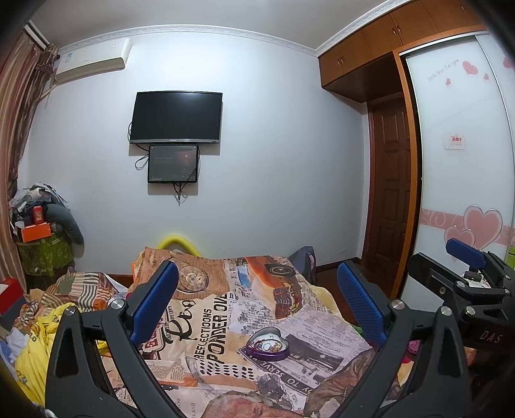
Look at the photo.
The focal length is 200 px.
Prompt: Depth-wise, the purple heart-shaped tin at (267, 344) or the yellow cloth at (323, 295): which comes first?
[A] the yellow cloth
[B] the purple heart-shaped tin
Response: [B]

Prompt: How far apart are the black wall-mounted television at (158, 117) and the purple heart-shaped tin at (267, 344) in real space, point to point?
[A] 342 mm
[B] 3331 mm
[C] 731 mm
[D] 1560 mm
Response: [D]

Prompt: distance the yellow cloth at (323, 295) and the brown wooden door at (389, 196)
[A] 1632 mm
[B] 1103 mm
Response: [A]

